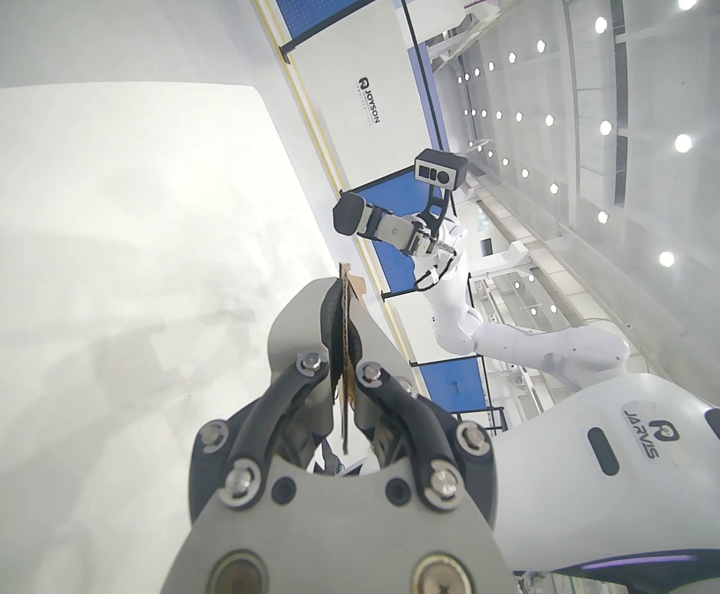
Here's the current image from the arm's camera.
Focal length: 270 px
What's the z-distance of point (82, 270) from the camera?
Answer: 21.3 cm
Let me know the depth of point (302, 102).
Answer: 259.5 cm
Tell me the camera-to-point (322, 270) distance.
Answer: 69.0 cm
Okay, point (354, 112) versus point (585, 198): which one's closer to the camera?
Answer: Point (354, 112)
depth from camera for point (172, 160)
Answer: 32.4 cm
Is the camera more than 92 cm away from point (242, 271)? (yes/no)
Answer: No
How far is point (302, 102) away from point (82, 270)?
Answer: 308.2 cm
